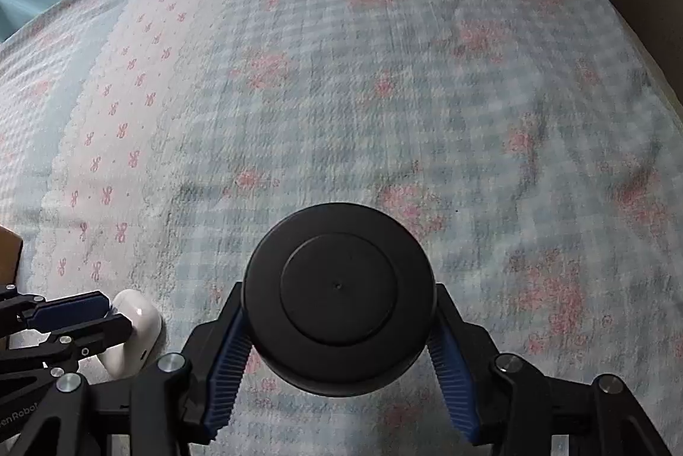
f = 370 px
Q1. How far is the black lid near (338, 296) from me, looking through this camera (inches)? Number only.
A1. 3.6

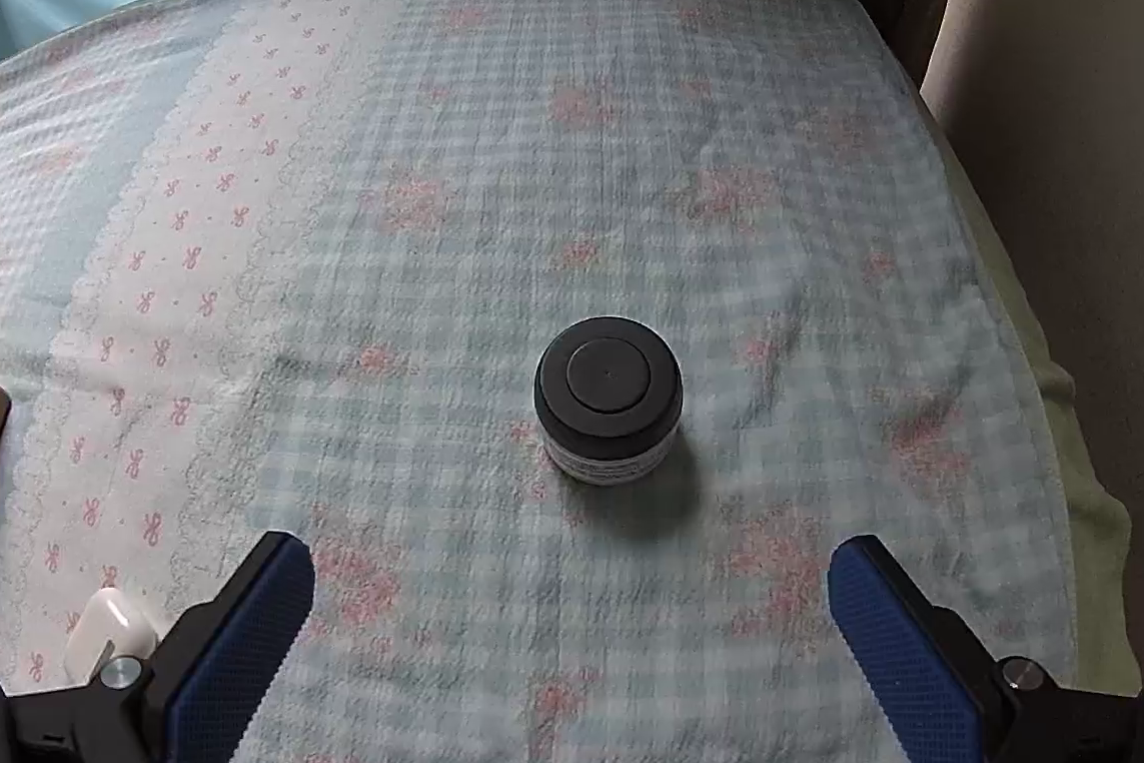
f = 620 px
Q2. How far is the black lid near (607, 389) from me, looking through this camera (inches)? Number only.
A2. 8.5

